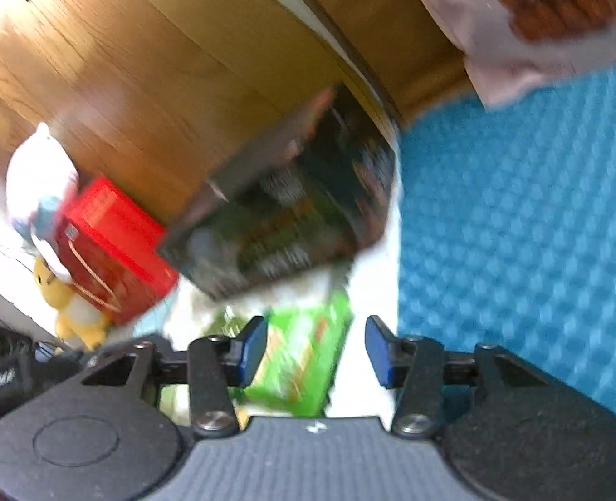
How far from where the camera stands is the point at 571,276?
9.9 centimetres

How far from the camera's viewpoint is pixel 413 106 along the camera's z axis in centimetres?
28.1

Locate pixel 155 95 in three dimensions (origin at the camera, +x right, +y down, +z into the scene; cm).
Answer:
(-17.3, -17.3, 32.2)

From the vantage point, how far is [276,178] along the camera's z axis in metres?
0.20

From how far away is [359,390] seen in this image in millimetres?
157

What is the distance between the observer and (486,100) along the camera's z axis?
19.0cm

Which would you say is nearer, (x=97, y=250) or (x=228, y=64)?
(x=228, y=64)

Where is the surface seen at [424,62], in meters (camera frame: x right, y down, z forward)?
(0.103, -0.166, 0.253)

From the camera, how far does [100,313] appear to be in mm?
537

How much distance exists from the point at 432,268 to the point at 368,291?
4.3 centimetres

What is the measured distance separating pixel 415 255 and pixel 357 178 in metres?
0.07

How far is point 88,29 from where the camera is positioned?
259 millimetres

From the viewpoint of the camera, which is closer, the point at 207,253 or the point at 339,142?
the point at 339,142

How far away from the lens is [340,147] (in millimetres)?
223

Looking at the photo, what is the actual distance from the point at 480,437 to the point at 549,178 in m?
0.14

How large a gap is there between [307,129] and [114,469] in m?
0.20

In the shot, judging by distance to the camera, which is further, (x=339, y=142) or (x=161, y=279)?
(x=161, y=279)
